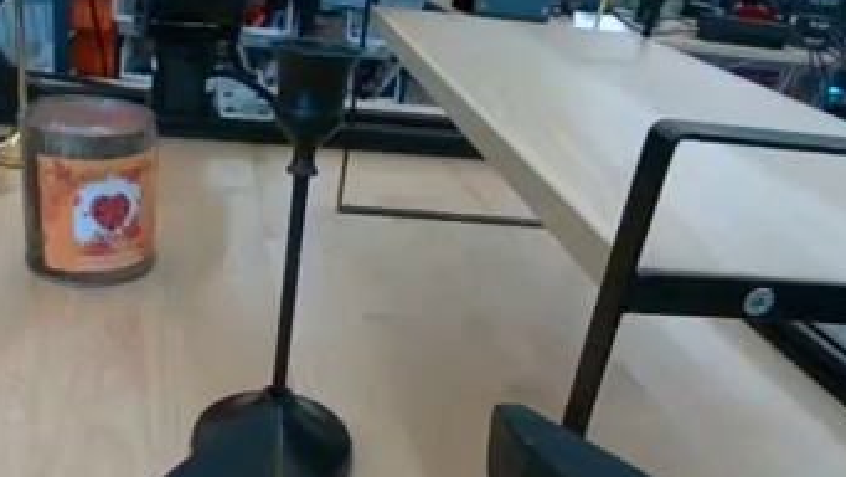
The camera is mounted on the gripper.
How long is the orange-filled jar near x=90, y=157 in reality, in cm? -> It comes to about 10.9 cm.
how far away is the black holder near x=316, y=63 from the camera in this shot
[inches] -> It's about 10.3 in away.
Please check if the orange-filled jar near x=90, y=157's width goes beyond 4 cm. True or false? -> true
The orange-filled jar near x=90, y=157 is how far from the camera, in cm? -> Maybe 42.0 cm.
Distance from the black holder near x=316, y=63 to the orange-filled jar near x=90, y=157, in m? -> ~0.197 m
